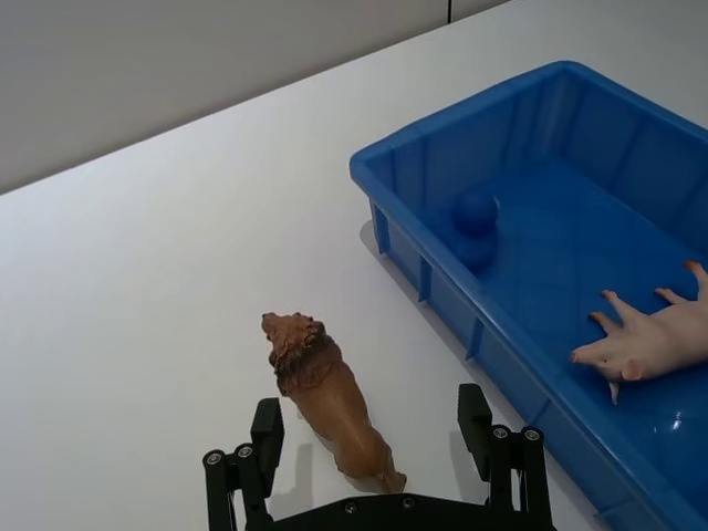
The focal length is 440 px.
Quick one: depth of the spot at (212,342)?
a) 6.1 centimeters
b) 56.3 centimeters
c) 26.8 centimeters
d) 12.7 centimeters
c) 26.8 centimeters

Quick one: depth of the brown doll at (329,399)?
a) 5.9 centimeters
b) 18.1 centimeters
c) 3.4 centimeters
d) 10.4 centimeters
b) 18.1 centimeters

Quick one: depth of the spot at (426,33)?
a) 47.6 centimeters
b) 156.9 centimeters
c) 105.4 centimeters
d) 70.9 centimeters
a) 47.6 centimeters

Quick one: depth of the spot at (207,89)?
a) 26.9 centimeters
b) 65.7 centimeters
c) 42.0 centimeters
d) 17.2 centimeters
c) 42.0 centimeters

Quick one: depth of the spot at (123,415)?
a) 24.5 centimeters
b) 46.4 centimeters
a) 24.5 centimeters

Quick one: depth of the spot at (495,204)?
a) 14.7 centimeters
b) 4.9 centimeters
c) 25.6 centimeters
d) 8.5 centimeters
c) 25.6 centimeters

